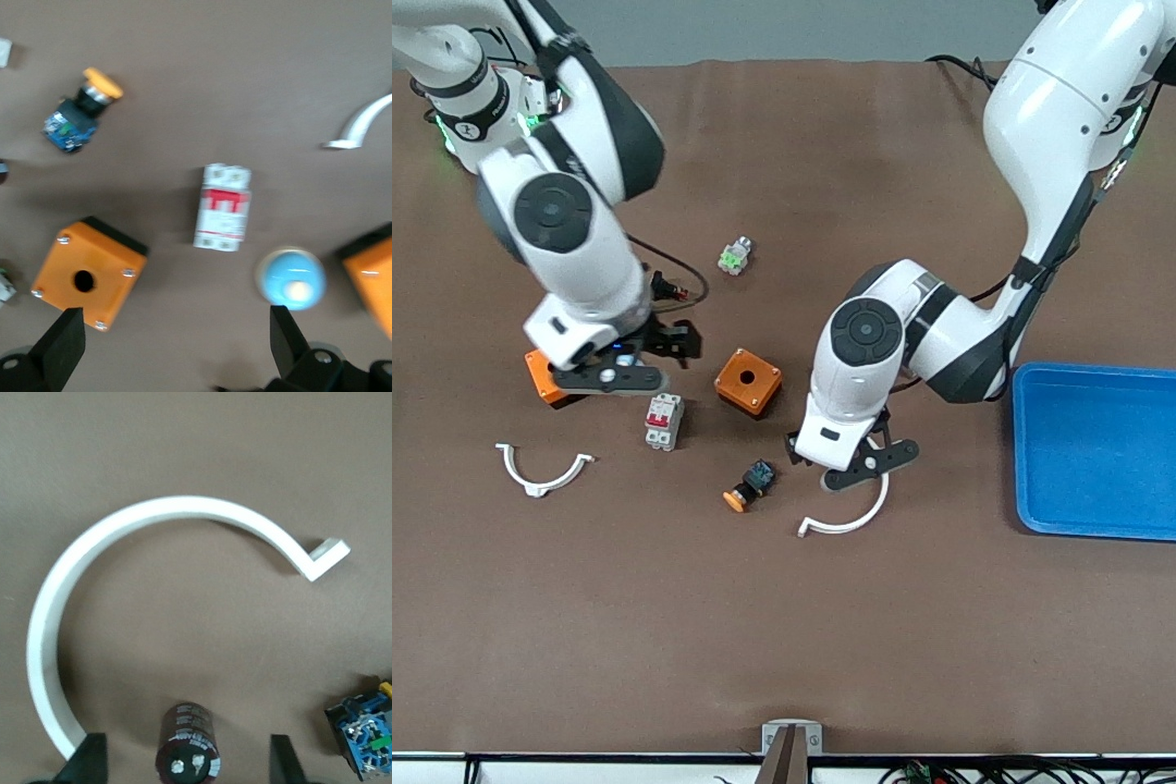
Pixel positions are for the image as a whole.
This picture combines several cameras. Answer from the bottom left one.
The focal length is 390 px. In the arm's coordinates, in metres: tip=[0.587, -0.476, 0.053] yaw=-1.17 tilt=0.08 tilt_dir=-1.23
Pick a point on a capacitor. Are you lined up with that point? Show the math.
Capacitor: at (186, 746)
Spot straight below the gripper: (186, 754)
Offset right in the picture: about 0.000 m
Offset up in the picture: about 0.003 m
Picture right, in the arm's axes = (cos(yaw), sin(yaw)) = (cos(-1.17), sin(-1.17)) = (0.390, -0.921)
Picture up, in the arm's axes = (-sin(yaw), cos(yaw)) = (0.921, 0.390)
Move = offset right * picture right + offset up * picture up = 0.000 * (0.390, -0.921) + 0.003 * (0.921, 0.390) = (0.003, 0.001) m
Goal = tip + move = (0.587, -0.476) + (0.003, 0.001) = (0.590, -0.475) m
Length of the move = sqrt(0.003^2 + 0.001^2) = 0.003 m
Lined up (within 0.02 m)? 0.003 < 0.02, so yes
